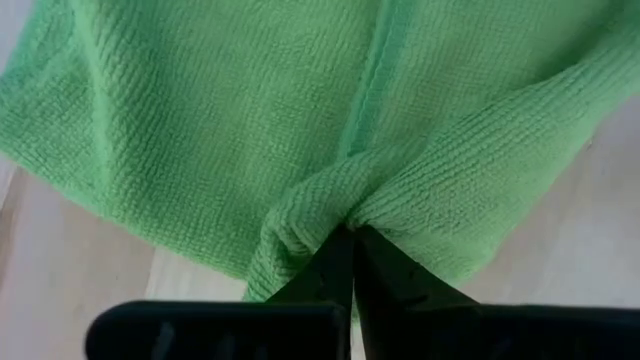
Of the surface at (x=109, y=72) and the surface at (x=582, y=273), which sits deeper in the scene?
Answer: The surface at (x=582, y=273).
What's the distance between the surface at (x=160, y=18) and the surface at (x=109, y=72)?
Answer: 2.3 centimetres.
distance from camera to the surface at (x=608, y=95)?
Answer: 10.8 centimetres.
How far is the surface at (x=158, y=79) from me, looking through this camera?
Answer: 10.3 centimetres.
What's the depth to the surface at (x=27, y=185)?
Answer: 10.8 centimetres.
